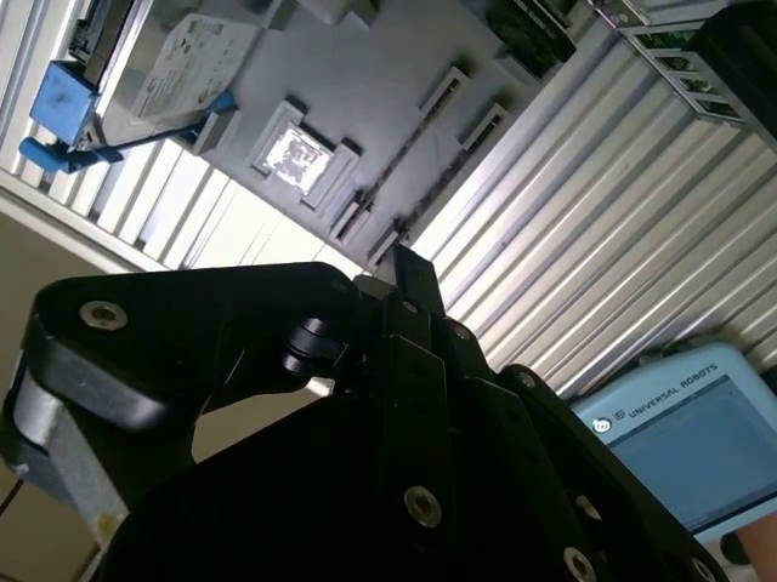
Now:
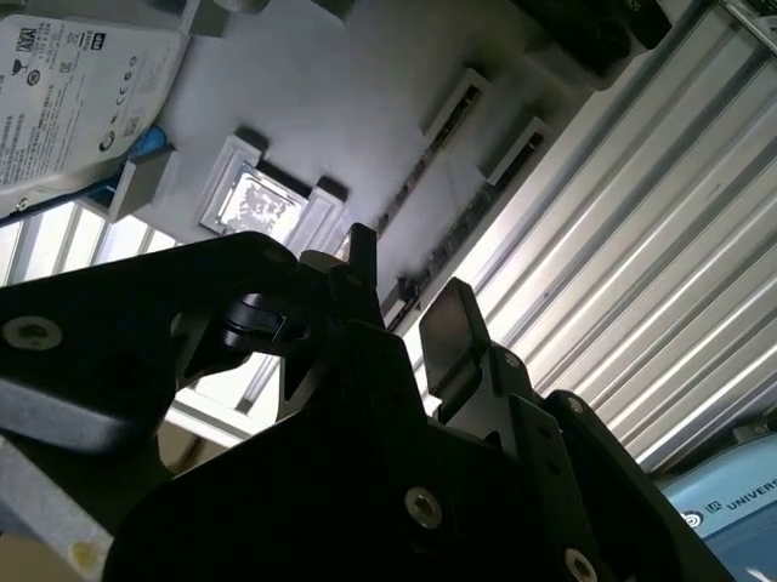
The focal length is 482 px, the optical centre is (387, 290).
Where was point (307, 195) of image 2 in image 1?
[333, 149]
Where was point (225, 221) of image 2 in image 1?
[271, 164]
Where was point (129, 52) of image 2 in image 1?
[230, 37]
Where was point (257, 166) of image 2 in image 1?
[299, 125]
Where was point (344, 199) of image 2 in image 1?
[359, 154]
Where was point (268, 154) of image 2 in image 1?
[307, 117]
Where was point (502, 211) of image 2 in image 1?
[473, 172]
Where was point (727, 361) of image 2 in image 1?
[635, 304]
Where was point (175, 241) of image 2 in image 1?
[228, 179]
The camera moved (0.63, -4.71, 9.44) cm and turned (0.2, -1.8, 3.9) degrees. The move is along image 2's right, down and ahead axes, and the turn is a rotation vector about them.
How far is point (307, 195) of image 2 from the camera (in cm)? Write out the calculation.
Match in image 1: (333, 149)
Lens distortion: small
Without the rotation = (333, 149) rotated by (-0.2, 1.8, -3.9) degrees = (339, 155)
Shift in y = 155 - 195 = -40 px
Pixels from centre = 155 - 290 = -135 px
Depth = (focal length × move down - pixels from centre × move ahead) / shift = (482 × (-4.71) - (-135) × 9.44) / (-40) = (-2270.22 - (-1274.4)) / (-40) = -995.82 / (-40) = 24.9 cm
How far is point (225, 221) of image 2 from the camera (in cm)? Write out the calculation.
Match in image 1: (271, 164)
Lens distortion: small
Without the rotation = (271, 164) rotated by (-0.2, 1.8, -3.9) degrees = (279, 174)
Shift in x = 279 - 225 = 54 px
Pixels from centre = 279 - 387 = -108 px
Depth = (focal length × move right - pixels from centre × move ahead) / shift = (482 × 0.63 - (-108) × 9.44) / 54 = (303.66 - (-1019.52)) / 54 = 1323.18 / 54 = 24.5 cm
